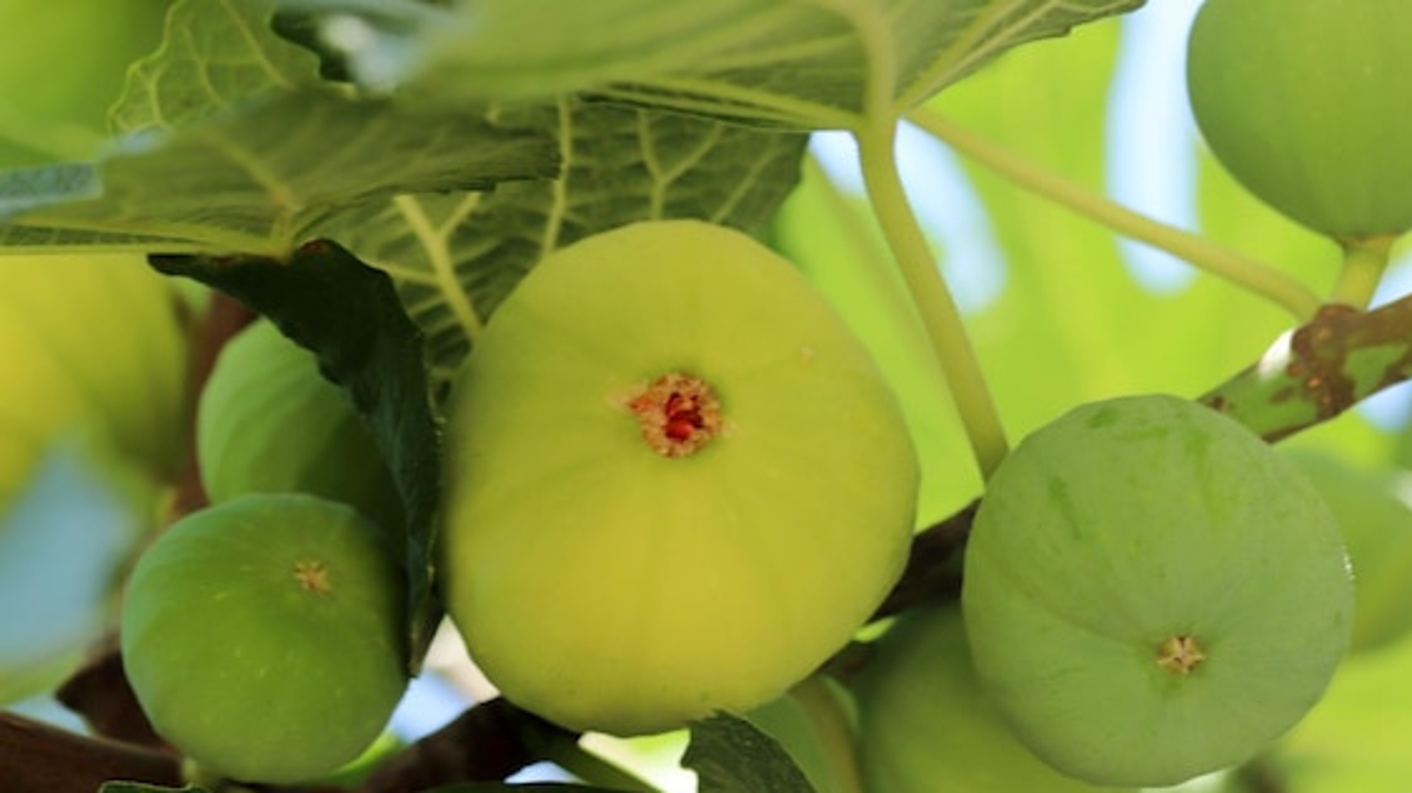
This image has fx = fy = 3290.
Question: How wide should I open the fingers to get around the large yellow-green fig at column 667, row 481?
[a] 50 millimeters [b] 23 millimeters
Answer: a

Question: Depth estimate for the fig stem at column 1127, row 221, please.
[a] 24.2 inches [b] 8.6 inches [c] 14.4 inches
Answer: c

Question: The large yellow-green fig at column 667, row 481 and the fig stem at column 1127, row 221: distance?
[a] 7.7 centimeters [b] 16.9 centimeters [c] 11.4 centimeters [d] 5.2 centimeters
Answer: a

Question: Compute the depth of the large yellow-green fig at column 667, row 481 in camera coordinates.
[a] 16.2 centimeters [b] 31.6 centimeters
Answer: b

